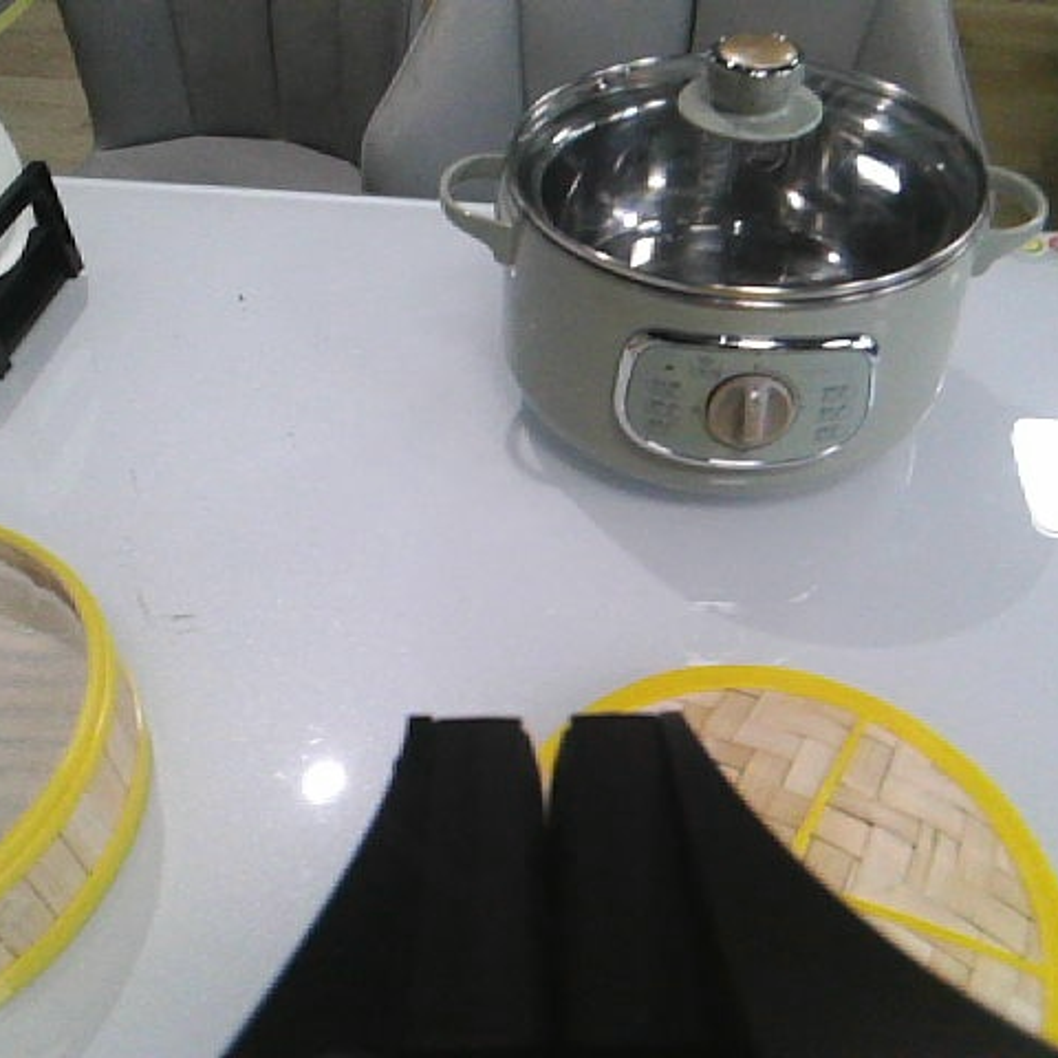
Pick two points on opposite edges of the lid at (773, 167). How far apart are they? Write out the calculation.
Real size ≈ 23.6 cm
Opposite edges: (510, 167), (984, 167)
Size in pixels = 984 - 510 = 474 px
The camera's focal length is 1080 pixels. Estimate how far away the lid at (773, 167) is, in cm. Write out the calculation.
Depth = focal length · real size / size in pixels = 1080 · 23.6 / 474 = 53.8 cm
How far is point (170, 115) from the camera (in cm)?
143.9
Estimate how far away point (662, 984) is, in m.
0.08
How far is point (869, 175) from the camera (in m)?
0.53
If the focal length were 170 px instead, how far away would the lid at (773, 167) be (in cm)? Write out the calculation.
Depth = focal length · real size / size in pixels = 170 · 23.6 / 474 = 8.5 cm
